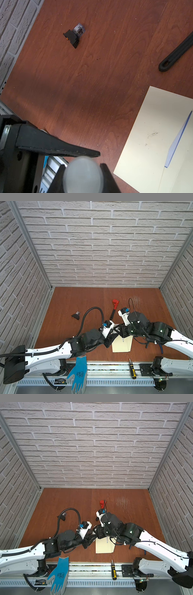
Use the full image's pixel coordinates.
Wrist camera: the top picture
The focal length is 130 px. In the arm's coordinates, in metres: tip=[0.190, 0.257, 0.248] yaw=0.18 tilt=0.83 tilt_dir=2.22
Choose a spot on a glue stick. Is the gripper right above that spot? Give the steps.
Glue stick: pixel (83, 183)
Going straight down, the gripper lands at: (81, 171)
Error right in the picture ≈ 0.009 m
Error up in the picture ≈ -0.003 m
Picture right, in the arm's axes = (cos(yaw), sin(yaw)) = (cos(0.18), sin(0.18)) = (0.984, 0.179)
Picture up, in the arm's axes = (-sin(yaw), cos(yaw)) = (-0.179, 0.984)
Move = error right * picture right + error up * picture up = 0.009 * (0.984, 0.179) + (-0.003) * (-0.179, 0.984) = (0.009, -0.001) m
New position = tip + move = (0.190, 0.257) + (0.009, -0.001) = (0.199, 0.256) m
Length of the move = sqrt(0.009^2 + (-0.001)^2) = 0.009 m
Lined up (within 0.02 m)? 0.009 < 0.02, so yes
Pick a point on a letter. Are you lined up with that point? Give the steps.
Letter: pixel (179, 138)
Going straight down, the gripper lands at: (81, 171)
Error right in the picture ≈ 0.113 m
Error up in the picture ≈ 0.017 m
Picture right, in the arm's axes = (cos(yaw), sin(yaw)) = (cos(0.18), sin(0.18)) = (0.984, 0.179)
Picture up, in the arm's axes = (-sin(yaw), cos(yaw)) = (-0.179, 0.984)
Move = error right * picture right + error up * picture up = 0.113 * (0.984, 0.179) + 0.017 * (-0.179, 0.984) = (0.108, 0.037) m
New position = tip + move = (0.190, 0.257) + (0.108, 0.037) = (0.298, 0.294) m
Length of the move = sqrt(0.108^2 + 0.037^2) = 0.114 m
Lined up (within 0.02 m)? 0.114 >= 0.02, so no
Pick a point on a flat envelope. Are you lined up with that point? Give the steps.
Flat envelope: pixel (152, 145)
Going straight down, the gripper lands at: (81, 171)
Error right in the picture ≈ 0.062 m
Error up in the picture ≈ 0.002 m
Picture right, in the arm's axes = (cos(yaw), sin(yaw)) = (cos(0.18), sin(0.18)) = (0.984, 0.179)
Picture up, in the arm's axes = (-sin(yaw), cos(yaw)) = (-0.179, 0.984)
Move = error right * picture right + error up * picture up = 0.062 * (0.984, 0.179) + 0.002 * (-0.179, 0.984) = (0.061, 0.013) m
New position = tip + move = (0.190, 0.257) + (0.061, 0.013) = (0.251, 0.270) m
Length of the move = sqrt(0.061^2 + 0.013^2) = 0.062 m
Lined up (within 0.02 m)? 0.062 >= 0.02, so no
